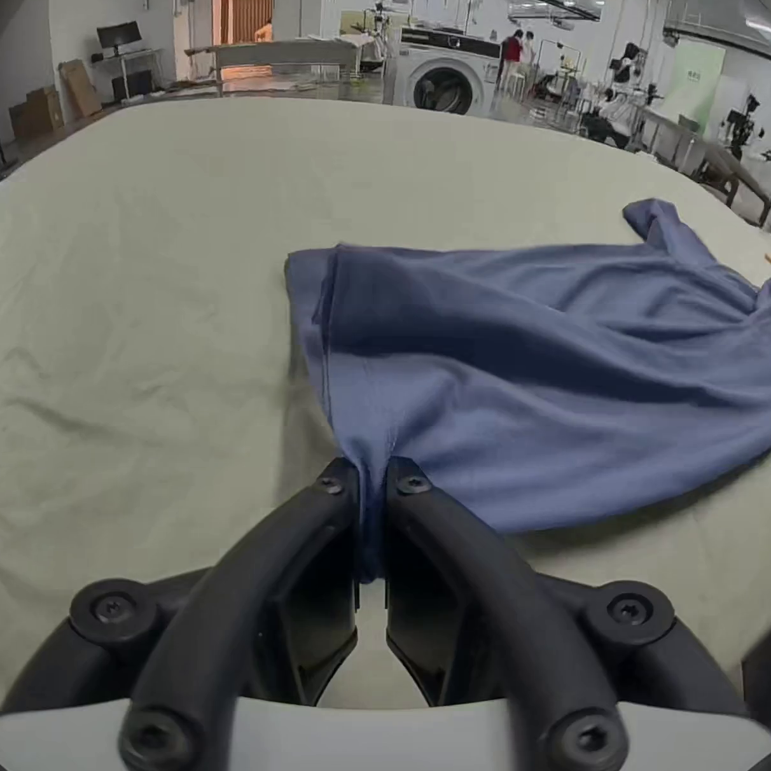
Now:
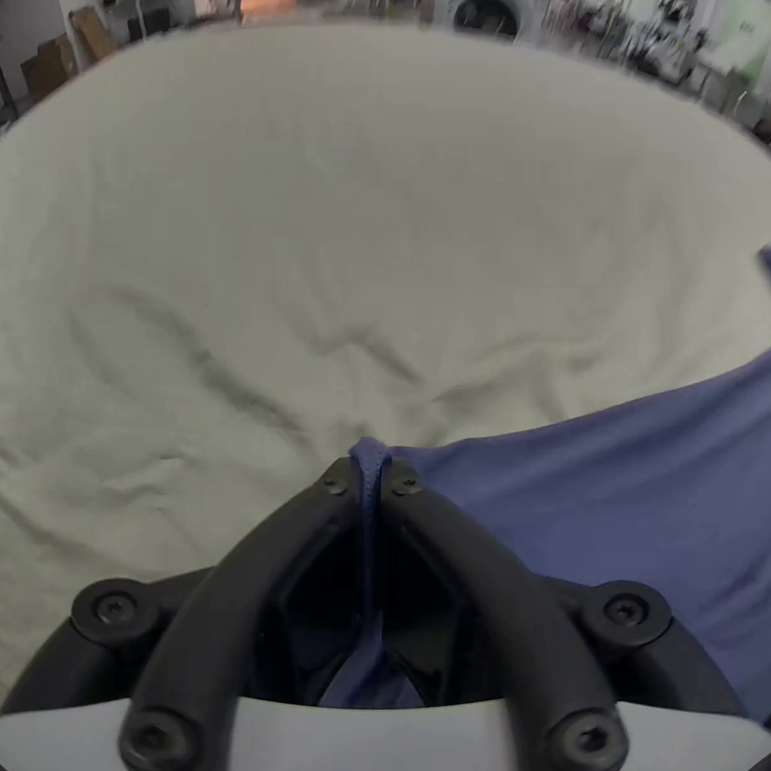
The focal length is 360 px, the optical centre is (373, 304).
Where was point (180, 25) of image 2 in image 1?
[162, 89]
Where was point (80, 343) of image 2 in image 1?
[111, 316]
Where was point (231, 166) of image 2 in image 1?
[228, 206]
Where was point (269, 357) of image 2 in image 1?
[260, 322]
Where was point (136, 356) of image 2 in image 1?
[159, 323]
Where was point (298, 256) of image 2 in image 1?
[280, 263]
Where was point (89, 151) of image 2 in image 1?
[104, 189]
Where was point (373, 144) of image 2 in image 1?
[336, 194]
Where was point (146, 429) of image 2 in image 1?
[166, 366]
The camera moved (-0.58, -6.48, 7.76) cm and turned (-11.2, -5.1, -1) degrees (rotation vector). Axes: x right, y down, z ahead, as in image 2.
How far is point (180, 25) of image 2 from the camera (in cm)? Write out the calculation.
In image 1: (162, 89)
Lens distortion: too large to triangulate
Depth ~ 394.4 cm
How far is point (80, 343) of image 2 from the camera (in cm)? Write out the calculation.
In image 1: (111, 316)
Lens distortion: too large to triangulate
Depth ~ 17.0 cm
